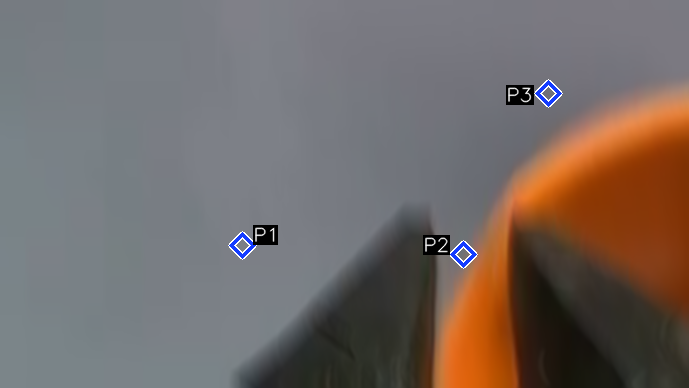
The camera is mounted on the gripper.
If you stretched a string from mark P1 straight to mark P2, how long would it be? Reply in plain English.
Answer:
The distance separating mark P1 and mark P2 is roughly 0.063 meters.
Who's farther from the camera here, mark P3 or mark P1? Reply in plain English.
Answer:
For mark P3 versus mark P1, the deeper object is mark P1.
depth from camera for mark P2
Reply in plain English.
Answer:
From the viewpoint of this photo, mark P2 is 0.213 meters away.
